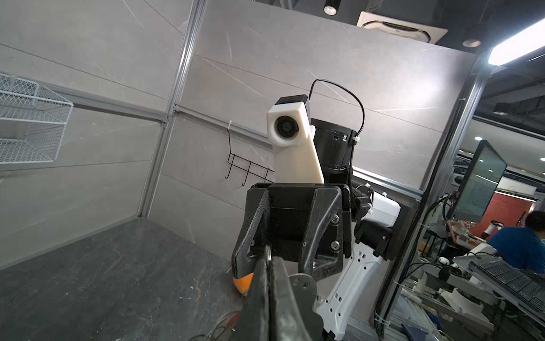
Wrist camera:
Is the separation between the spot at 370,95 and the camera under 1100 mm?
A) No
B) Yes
B
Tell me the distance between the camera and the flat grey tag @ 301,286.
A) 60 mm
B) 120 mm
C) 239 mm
B
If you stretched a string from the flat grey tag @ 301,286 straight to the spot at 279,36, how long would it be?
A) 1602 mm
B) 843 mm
B
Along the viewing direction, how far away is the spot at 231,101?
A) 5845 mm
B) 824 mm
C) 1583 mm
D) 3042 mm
B
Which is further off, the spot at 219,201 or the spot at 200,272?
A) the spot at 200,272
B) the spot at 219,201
B
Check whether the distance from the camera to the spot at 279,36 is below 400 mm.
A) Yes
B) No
B
